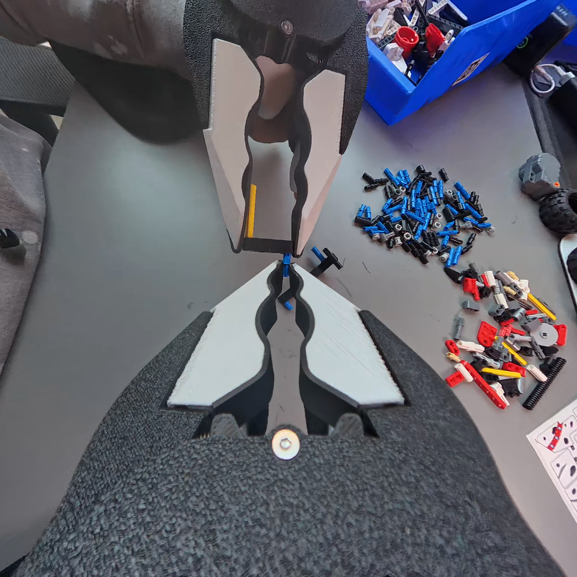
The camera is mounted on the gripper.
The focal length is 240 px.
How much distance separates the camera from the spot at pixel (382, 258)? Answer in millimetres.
I'd estimate 252 millimetres.
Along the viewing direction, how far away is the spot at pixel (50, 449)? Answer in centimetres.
16.7 centimetres from the camera.
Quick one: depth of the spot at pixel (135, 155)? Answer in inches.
Roughly 9.2 inches.
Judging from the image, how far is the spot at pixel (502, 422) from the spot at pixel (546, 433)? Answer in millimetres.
About 47 millimetres, straight-line.
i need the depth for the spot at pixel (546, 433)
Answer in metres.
Around 0.232 metres.
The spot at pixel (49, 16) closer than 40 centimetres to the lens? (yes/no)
yes
